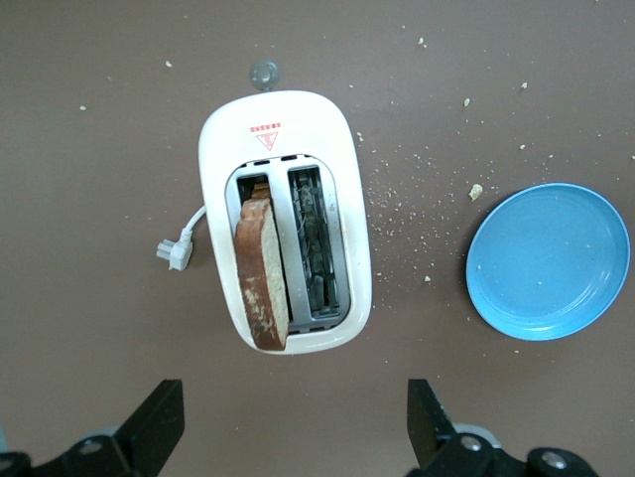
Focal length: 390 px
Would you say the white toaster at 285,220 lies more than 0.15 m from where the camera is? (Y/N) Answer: Y
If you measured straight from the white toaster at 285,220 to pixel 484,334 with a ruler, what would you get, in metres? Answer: 0.341 m
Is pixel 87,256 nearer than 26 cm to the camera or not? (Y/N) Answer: N
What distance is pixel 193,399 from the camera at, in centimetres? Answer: 52.7 cm
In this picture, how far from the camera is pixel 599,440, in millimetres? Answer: 543 mm
